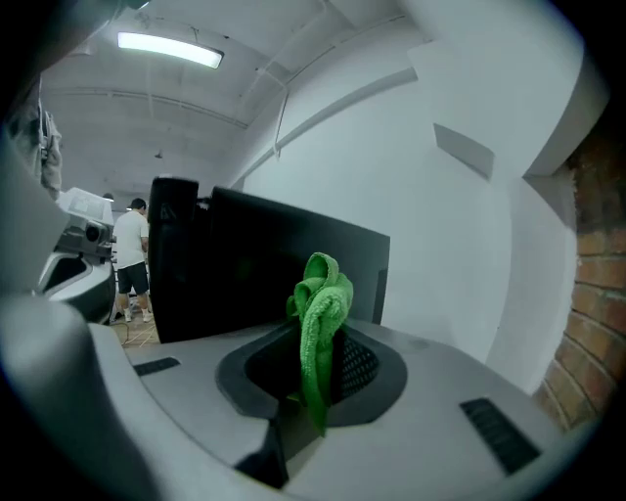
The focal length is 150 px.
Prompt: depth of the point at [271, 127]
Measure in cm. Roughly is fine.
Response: ~141 centimeters

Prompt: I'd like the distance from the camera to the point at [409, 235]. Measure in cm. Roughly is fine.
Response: ~50 centimeters

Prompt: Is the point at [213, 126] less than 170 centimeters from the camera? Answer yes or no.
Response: No

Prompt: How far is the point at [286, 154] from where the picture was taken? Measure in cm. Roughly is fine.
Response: ~119 centimeters

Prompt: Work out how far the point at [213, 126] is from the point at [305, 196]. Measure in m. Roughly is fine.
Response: ~3.31 meters

